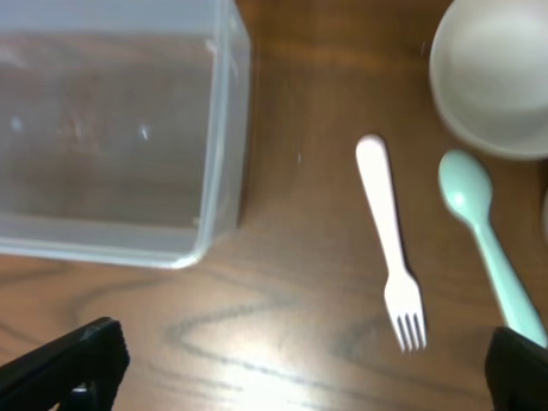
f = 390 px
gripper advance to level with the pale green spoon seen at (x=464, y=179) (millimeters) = 194
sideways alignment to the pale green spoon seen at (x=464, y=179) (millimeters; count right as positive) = +117
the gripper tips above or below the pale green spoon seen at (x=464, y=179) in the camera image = below
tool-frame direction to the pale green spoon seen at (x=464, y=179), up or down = down
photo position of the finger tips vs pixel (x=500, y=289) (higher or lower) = lower
